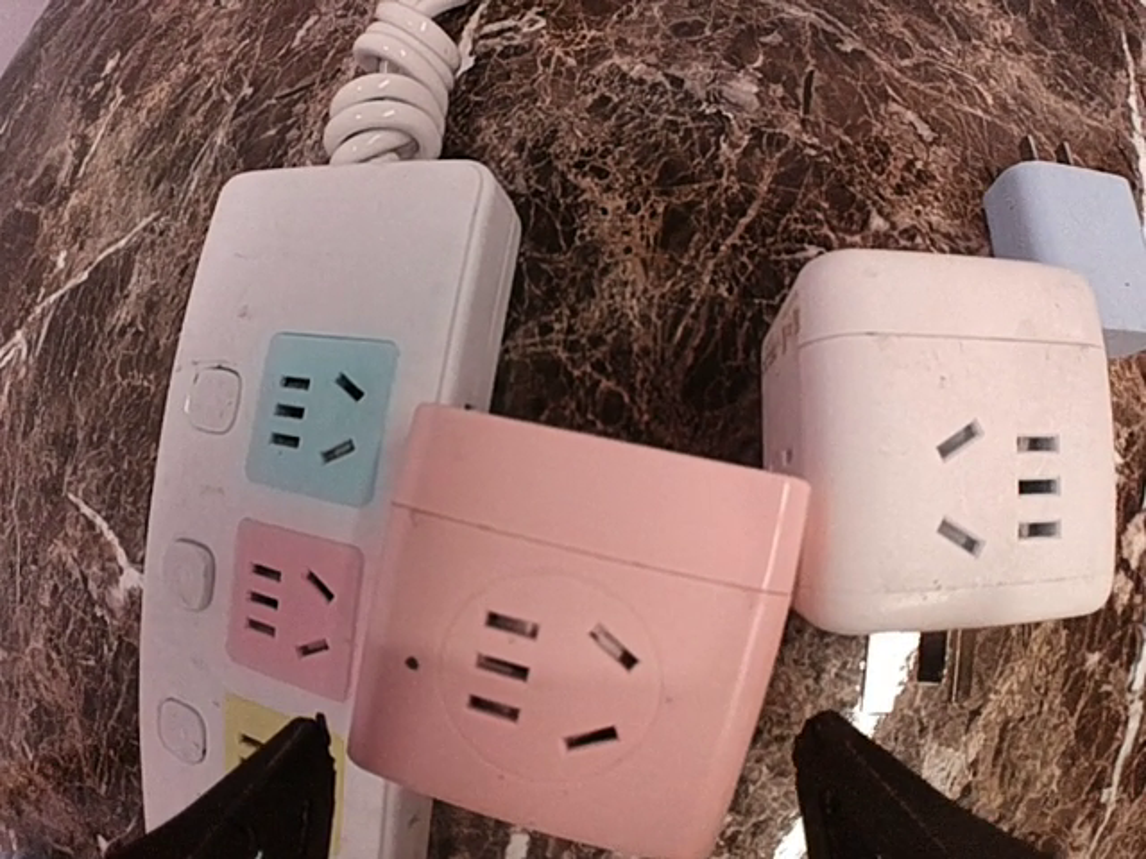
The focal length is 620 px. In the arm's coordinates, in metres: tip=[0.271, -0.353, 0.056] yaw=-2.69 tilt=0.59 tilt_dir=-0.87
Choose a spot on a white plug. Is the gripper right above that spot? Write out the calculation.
White plug: at (937, 389)
Where the gripper would land: (572, 757)
Offset right in the picture ≈ 0.056 m
Offset up in the picture ≈ 0.055 m
Picture right, in the arm's axes = (cos(yaw), sin(yaw)) = (cos(-2.69), sin(-2.69)) = (-0.900, -0.436)
Picture up, in the arm's axes = (-sin(yaw), cos(yaw)) = (0.436, -0.900)
Move = offset right · picture right + offset up · picture up = 0.056 · (-0.900, -0.436) + 0.055 · (0.436, -0.900) = (-0.026, -0.074) m
Target = tip + move = (0.271, -0.353) + (-0.026, -0.074) = (0.245, -0.427) m
Length of the move = √((-0.026)² + (-0.074)²) = 0.078 m
Lined up (within 0.02 m)? 0.078 ≥ 0.02, so no
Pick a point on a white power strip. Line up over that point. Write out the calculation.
White power strip: at (351, 290)
Where the gripper would land: (572, 757)
Offset right in the picture ≈ -0.048 m
Offset up in the picture ≈ 0.089 m
Picture right, in the arm's axes = (cos(yaw), sin(yaw)) = (cos(-2.69), sin(-2.69)) = (-0.900, -0.436)
Picture up, in the arm's axes = (-sin(yaw), cos(yaw)) = (0.436, -0.900)
Move = offset right · picture right + offset up · picture up = -0.048 · (-0.900, -0.436) + 0.089 · (0.436, -0.900) = (0.082, -0.059) m
Target = tip + move = (0.271, -0.353) + (0.082, -0.059) = (0.353, -0.412) m
Length of the move = √(0.082² + (-0.059)²) = 0.101 m
Lined up already (within 0.02 m)? 0.101 ≥ 0.02, so no
